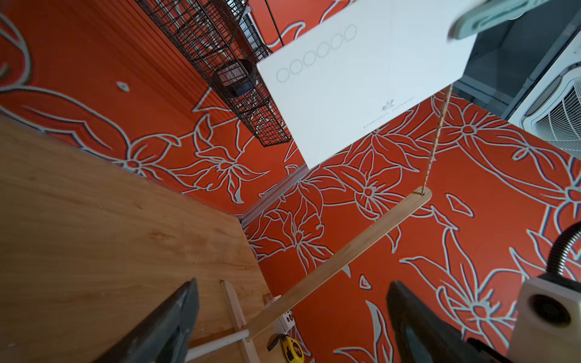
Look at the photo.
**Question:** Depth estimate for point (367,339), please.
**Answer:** From the lens, point (367,339) is about 58.8 centimeters away.

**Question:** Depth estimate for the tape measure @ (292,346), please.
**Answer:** From the lens, the tape measure @ (292,346) is about 50.7 centimeters away.

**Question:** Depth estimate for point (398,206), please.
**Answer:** From the lens, point (398,206) is about 38.6 centimeters away.

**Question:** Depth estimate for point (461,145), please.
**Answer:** From the lens, point (461,145) is about 68.6 centimeters away.

